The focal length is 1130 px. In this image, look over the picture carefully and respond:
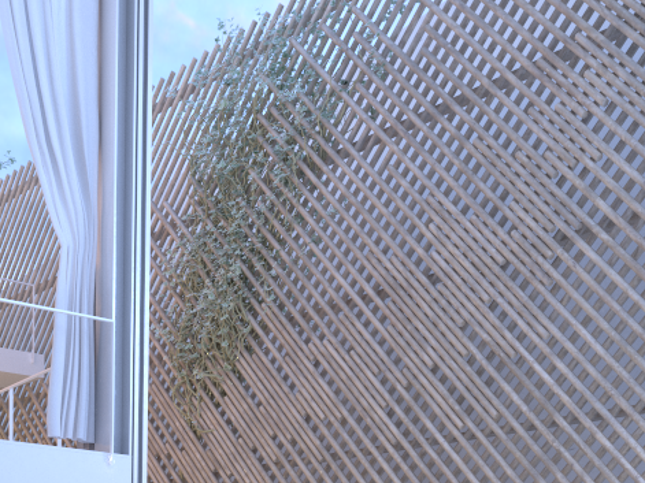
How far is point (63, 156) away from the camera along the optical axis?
4.79m

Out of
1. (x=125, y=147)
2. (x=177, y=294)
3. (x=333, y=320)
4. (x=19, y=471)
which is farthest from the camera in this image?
(x=177, y=294)

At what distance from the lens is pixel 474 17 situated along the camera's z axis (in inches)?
241

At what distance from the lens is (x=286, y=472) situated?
21.1 ft

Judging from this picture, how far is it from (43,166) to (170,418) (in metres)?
2.82

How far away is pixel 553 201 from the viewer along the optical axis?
5.50m

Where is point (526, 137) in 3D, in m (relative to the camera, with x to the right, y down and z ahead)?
(0.90, -0.40, 5.80)

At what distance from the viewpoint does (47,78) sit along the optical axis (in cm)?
484

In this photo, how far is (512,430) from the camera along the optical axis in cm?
544

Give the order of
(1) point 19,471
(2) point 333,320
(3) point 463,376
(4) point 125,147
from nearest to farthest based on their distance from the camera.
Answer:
(1) point 19,471 → (4) point 125,147 → (3) point 463,376 → (2) point 333,320

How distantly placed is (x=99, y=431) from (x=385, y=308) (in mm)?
1982

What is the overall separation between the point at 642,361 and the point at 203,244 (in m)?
3.18

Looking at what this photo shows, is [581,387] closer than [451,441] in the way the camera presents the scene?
Yes

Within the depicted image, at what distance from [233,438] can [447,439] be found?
5.16 ft

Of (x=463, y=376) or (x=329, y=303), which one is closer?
(x=463, y=376)

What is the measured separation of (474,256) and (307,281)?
1.14m

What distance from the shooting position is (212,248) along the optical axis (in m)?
7.14

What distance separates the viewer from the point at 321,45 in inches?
276

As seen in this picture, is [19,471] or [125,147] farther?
[125,147]

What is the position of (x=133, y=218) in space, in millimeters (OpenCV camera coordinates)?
(-726, -89, 4768)

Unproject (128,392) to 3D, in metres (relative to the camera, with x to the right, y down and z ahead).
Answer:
(-0.75, 0.53, 4.57)

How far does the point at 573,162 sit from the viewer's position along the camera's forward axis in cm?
548

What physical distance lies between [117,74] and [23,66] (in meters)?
0.35
